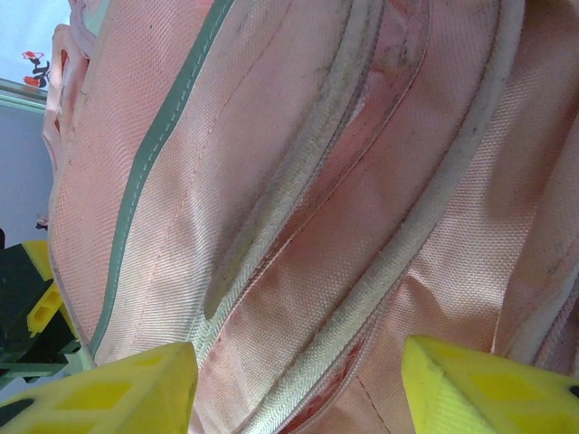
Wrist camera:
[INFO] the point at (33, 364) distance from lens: 225 millimeters
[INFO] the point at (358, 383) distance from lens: 118 millimeters
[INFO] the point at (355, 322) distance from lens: 91 millimeters
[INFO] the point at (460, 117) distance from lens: 84 millimeters
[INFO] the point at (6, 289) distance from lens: 212 millimeters
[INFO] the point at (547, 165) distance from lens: 88 millimeters
